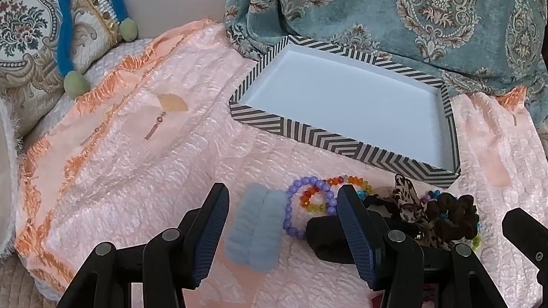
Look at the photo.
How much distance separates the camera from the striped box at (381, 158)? 28.0 centimeters
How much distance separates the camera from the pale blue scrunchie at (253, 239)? 19.1 centimeters
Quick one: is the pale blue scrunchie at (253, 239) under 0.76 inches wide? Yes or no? no
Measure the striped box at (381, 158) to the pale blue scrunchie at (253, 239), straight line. 18.2 centimeters
